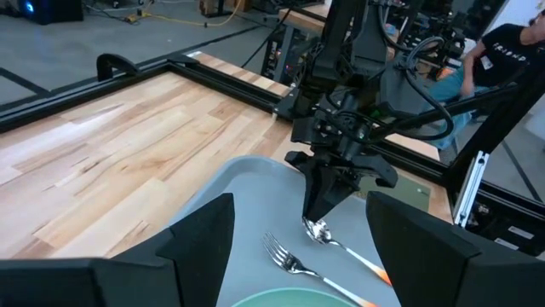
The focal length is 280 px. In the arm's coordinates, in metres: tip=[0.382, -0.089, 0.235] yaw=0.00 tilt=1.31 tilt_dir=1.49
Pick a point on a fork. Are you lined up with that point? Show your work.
Fork: at (284, 259)
Going straight down, the gripper lands: below the image
Gap right in the image ≈ 0.071 m
Gap up in the image ≈ 0.142 m
Image right, in the arm's axes = (cos(yaw), sin(yaw)) = (cos(0.00), sin(0.00)) = (1.000, 0.000)
Image up, in the arm's axes = (-sin(yaw), cos(yaw)) = (0.000, 1.000)
Move = gap right × image right + gap up × image up = 0.071 × (1.000, 0.000) + 0.142 × (0.000, 1.000) = (0.071, 0.142) m
Goal = tip + move = (0.382, -0.089) + (0.071, 0.142) = (0.453, 0.053) m
Distance to move = √(0.071² + 0.142²) = 0.159 m
Lined up (within 0.02 m)? 0.159 ≥ 0.02, so no
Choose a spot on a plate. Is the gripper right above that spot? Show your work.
Plate: at (294, 294)
Going straight down, the gripper lands: below the image
Gap right in the image ≈ 0.072 m
Gap up in the image ≈ 0.080 m
Image right, in the arm's axes = (cos(yaw), sin(yaw)) = (cos(0.00), sin(0.00)) = (1.000, 0.000)
Image up, in the arm's axes = (-sin(yaw), cos(yaw)) = (0.000, 1.000)
Move = gap right × image right + gap up × image up = 0.072 × (1.000, 0.000) + 0.080 × (0.000, 1.000) = (0.072, 0.080) m
Goal = tip + move = (0.382, -0.089) + (0.072, 0.080) = (0.454, -0.009) m
Distance to move = √(0.072² + 0.080²) = 0.108 m
Lined up (within 0.02 m)? 0.108 ≥ 0.02, so no
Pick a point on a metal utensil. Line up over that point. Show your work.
Metal utensil: at (318, 233)
Going straight down, the gripper lands: below the image
Gap right in the image ≈ 0.126 m
Gap up in the image ≈ 0.196 m
Image right, in the arm's axes = (cos(yaw), sin(yaw)) = (cos(0.00), sin(0.00)) = (1.000, 0.000)
Image up, in the arm's axes = (-sin(yaw), cos(yaw)) = (0.000, 1.000)
Move = gap right × image right + gap up × image up = 0.126 × (1.000, 0.000) + 0.196 × (0.000, 1.000) = (0.126, 0.196) m
Goal = tip + move = (0.382, -0.089) + (0.126, 0.196) = (0.508, 0.107) m
Distance to move = √(0.126² + 0.196²) = 0.233 m
Lined up already (within 0.02 m)? 0.233 ≥ 0.02, so no
